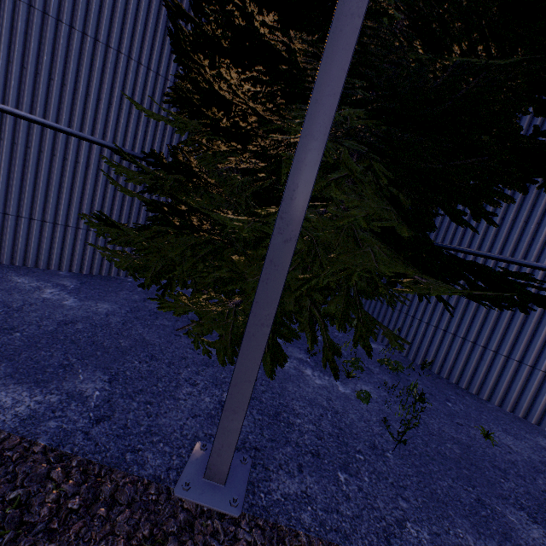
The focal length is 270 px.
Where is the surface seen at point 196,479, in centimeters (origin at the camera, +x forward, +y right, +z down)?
(215, -60, 162)

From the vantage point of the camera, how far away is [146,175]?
223 inches

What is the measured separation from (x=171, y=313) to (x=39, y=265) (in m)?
3.01

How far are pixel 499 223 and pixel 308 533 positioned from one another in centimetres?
638

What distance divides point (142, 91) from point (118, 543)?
702cm

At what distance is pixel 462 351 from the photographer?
230 inches

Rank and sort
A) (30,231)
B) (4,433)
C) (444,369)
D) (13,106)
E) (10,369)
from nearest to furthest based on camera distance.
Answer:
(4,433) → (10,369) → (13,106) → (30,231) → (444,369)

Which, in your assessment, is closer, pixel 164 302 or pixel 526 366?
pixel 164 302

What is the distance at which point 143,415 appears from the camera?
2707 millimetres

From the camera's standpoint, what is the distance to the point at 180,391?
126 inches

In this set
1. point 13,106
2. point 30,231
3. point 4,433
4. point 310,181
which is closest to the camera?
point 310,181

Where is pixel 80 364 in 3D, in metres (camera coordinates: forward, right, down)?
(3.16, -2.23, 1.06)

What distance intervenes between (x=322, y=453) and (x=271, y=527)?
1044mm

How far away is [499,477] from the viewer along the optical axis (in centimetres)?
330

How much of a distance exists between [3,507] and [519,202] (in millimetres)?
7996

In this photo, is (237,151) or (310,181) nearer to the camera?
(310,181)

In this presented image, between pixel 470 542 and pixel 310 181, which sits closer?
pixel 310 181

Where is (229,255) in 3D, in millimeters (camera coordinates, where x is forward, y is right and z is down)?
(5305, -854, -340)

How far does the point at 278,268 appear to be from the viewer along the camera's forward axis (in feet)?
6.15

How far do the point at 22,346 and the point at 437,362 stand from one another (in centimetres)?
736

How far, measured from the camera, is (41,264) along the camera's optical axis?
5629 millimetres

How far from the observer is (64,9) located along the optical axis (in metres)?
4.79

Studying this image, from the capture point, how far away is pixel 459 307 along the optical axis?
5.96 meters
